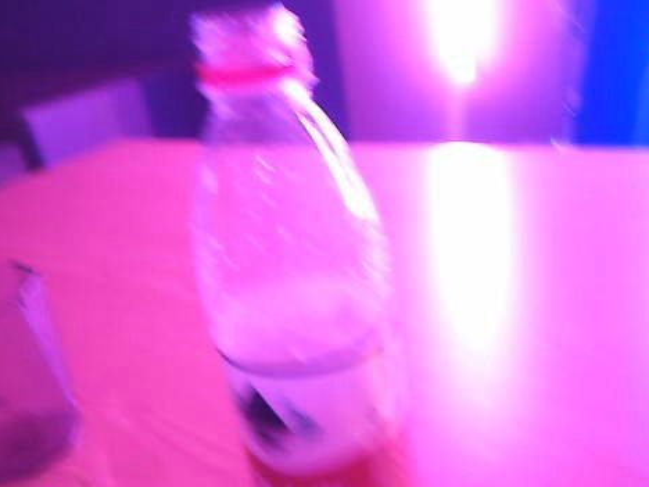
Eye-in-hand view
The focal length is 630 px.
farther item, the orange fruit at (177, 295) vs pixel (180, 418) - no orange fruit in this image
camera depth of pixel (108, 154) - 42 inches
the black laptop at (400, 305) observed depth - black laptop not visible
